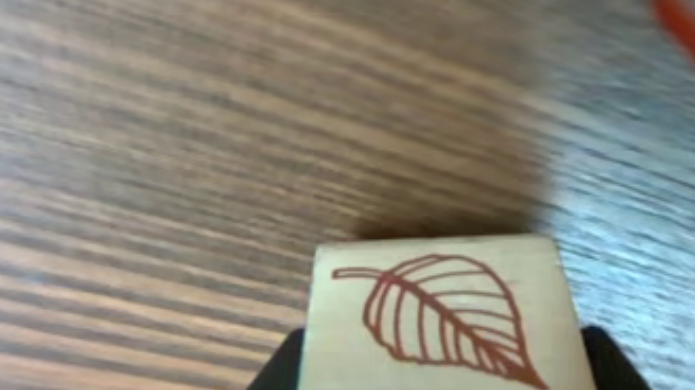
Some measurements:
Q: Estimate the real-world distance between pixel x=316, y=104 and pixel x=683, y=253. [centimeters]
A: 6 cm
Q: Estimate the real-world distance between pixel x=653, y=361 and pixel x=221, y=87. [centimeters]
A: 9 cm
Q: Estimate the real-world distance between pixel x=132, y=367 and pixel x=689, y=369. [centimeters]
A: 9 cm
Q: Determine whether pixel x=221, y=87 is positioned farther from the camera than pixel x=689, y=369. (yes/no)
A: No
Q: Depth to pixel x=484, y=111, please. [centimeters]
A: 9 cm
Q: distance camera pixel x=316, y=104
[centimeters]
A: 9 cm
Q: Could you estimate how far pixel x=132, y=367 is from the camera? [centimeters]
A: 12 cm
